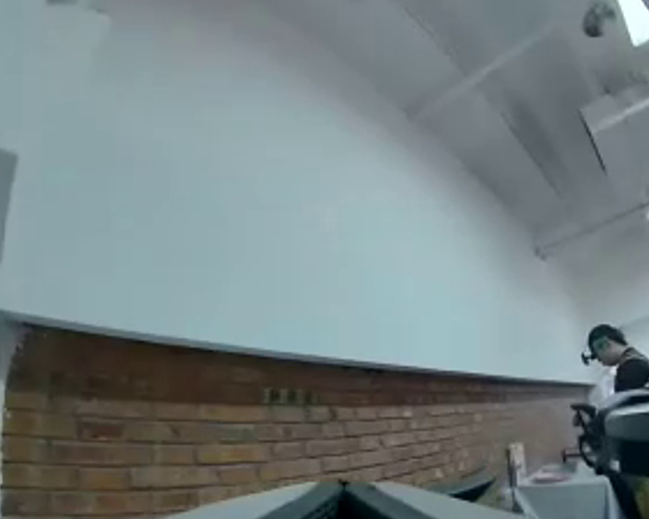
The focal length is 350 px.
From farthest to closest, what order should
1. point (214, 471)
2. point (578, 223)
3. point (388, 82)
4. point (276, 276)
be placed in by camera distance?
point (578, 223) → point (388, 82) → point (276, 276) → point (214, 471)

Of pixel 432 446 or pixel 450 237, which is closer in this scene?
pixel 432 446

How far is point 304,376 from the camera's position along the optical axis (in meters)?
1.149

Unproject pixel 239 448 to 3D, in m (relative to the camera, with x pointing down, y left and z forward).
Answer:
(0.537, 0.250, 0.903)

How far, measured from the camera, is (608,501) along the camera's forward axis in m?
1.266

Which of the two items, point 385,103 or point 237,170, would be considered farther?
point 385,103

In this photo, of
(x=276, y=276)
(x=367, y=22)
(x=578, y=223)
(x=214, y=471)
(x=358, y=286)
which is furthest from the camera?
(x=578, y=223)

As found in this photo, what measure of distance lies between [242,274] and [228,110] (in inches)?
25.41

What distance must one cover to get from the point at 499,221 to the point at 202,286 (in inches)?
111.03

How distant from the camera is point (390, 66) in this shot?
2.090 m

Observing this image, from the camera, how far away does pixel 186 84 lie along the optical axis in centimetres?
116.1

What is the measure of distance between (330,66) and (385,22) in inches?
16.08

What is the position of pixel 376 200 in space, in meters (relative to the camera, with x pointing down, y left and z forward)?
(-0.293, -0.253, 1.705)

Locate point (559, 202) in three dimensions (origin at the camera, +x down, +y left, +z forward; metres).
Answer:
(-0.657, -2.456, 3.268)

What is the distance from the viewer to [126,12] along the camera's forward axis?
3.545ft

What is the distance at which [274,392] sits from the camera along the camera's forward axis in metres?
1.051

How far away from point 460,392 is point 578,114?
250.3 cm

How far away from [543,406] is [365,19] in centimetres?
318.4

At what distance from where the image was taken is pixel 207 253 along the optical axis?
98.4cm

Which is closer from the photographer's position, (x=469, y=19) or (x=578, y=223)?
(x=469, y=19)

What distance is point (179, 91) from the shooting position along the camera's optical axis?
3.703ft

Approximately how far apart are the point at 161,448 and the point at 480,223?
8.478 ft

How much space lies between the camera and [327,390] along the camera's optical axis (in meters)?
1.187
